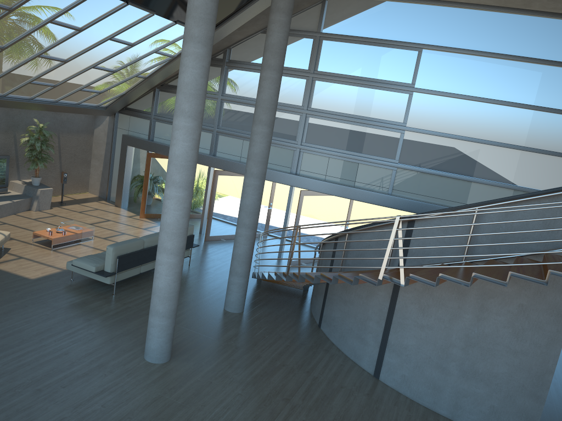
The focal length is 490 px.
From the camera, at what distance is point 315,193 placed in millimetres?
12320

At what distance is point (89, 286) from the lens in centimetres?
907

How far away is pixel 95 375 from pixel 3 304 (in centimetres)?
260

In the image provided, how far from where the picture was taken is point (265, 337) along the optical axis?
27.0ft

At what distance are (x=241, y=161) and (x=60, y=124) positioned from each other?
6.06 meters

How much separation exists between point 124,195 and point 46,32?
6.68 m

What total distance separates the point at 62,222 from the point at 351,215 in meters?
12.4

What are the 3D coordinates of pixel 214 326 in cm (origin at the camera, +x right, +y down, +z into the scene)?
(-114, 199, 831)

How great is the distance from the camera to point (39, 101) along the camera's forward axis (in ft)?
41.1

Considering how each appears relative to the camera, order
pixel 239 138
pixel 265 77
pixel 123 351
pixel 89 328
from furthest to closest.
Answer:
pixel 239 138 → pixel 265 77 → pixel 89 328 → pixel 123 351

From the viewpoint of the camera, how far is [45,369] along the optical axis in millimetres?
6299

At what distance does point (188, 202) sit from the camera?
6.52m

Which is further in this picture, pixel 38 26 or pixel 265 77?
pixel 38 26

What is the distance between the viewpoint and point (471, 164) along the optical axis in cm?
1111

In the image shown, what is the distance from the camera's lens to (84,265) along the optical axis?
28.6ft

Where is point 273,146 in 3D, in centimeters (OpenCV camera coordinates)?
(-19, -166, 1264)

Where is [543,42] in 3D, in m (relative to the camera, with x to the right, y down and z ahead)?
(5.62, -3.60, 10.41)

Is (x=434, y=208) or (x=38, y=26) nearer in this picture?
(x=38, y=26)

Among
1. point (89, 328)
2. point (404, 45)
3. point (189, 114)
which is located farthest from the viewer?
point (404, 45)

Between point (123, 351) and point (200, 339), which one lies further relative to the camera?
point (200, 339)

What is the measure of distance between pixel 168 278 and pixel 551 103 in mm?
8959

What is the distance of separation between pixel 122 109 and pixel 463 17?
33.2 feet

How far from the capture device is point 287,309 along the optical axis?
31.5ft
